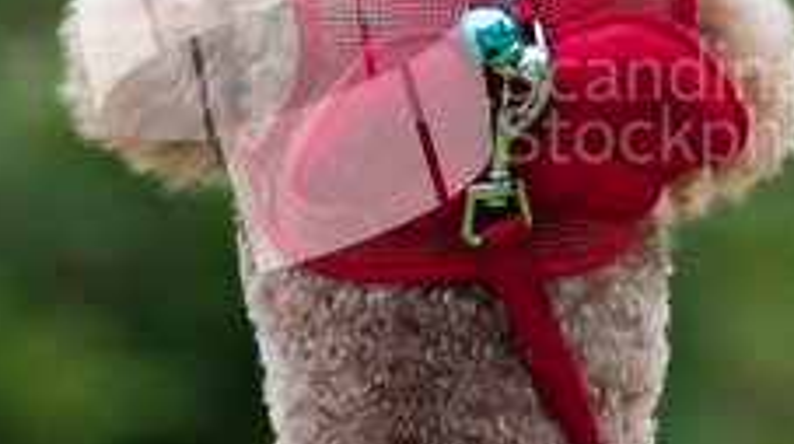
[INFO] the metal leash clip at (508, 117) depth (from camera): 68.2 centimetres
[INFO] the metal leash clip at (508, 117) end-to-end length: 6.3 centimetres
